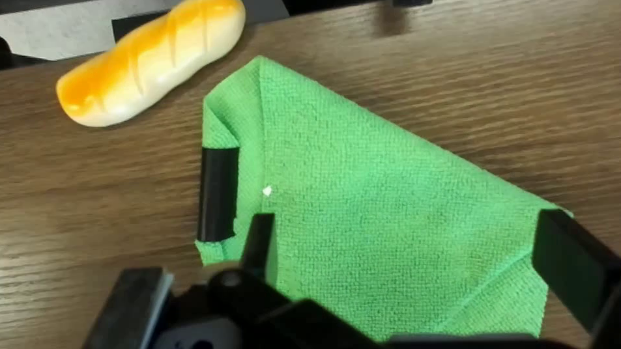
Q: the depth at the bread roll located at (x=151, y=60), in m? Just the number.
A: 0.24
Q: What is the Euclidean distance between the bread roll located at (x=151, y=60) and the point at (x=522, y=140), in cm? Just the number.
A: 19
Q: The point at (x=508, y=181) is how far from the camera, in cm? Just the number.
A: 25
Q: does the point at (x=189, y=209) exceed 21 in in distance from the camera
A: No.
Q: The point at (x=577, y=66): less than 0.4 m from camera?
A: Yes.
